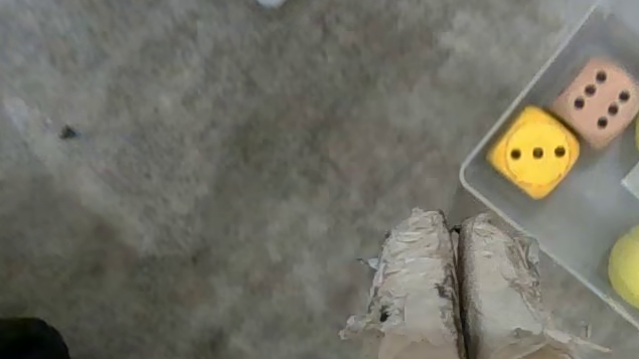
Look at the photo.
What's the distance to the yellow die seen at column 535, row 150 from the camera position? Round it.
44 cm
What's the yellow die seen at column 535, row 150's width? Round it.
5 cm
